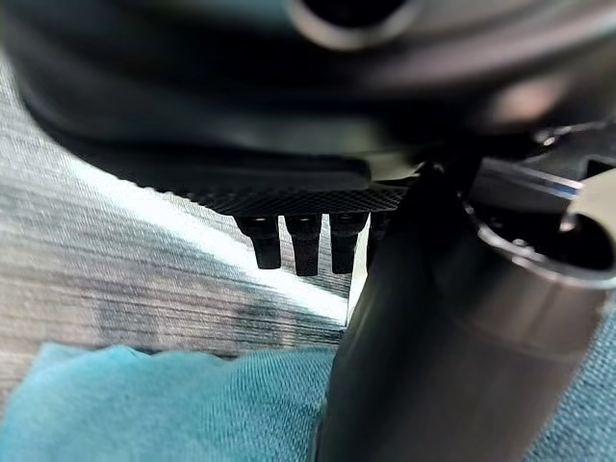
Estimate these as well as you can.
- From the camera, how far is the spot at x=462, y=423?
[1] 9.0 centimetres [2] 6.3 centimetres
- 2
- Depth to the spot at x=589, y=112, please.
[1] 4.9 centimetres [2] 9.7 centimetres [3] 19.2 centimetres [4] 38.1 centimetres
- 1
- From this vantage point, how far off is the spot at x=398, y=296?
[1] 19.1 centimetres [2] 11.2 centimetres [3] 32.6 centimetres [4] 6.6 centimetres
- 4
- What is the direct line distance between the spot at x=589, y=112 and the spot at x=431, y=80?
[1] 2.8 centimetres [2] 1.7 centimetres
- 1
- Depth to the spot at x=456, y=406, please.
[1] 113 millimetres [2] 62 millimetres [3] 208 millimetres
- 2
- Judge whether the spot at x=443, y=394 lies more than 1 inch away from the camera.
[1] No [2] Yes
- 2
